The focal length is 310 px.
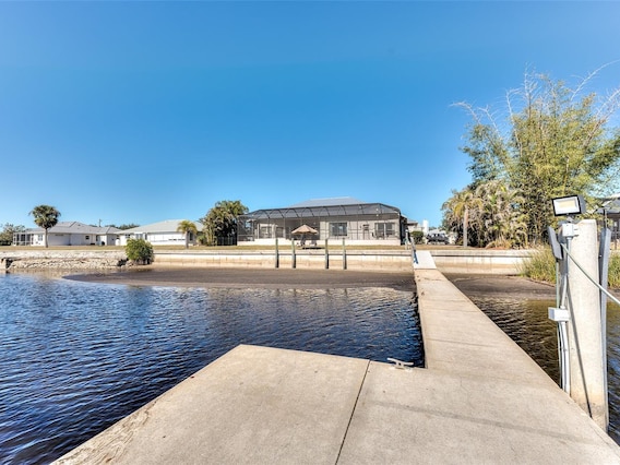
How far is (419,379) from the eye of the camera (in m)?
3.06

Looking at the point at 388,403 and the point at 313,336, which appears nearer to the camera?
the point at 388,403

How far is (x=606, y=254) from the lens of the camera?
2.93 metres

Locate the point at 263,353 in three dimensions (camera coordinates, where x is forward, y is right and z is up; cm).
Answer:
(392, -61, -156)

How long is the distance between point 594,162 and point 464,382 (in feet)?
60.7

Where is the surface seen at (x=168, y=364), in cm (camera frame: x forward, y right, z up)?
(504, -238, -221)

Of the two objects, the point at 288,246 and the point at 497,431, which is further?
the point at 288,246

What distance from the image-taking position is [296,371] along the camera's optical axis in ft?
10.8

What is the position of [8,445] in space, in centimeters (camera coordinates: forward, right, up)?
(291, -301, -213)

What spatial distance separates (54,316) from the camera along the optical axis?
8759mm

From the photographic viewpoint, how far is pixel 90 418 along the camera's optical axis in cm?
340

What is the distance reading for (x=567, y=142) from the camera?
15.4 metres

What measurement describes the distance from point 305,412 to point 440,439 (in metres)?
0.98

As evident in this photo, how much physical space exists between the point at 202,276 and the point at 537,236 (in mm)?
19455

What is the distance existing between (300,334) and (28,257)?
119 feet

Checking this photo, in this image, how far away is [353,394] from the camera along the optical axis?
2.74 meters

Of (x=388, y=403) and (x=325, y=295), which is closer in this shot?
(x=388, y=403)

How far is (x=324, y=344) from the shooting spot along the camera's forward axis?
598 cm

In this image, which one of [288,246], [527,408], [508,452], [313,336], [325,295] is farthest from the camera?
[288,246]

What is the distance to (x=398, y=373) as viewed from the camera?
3177 mm

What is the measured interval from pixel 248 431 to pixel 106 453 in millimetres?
916

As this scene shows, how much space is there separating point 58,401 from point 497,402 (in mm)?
5000

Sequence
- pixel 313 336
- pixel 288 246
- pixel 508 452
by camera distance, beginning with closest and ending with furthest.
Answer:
pixel 508 452
pixel 313 336
pixel 288 246
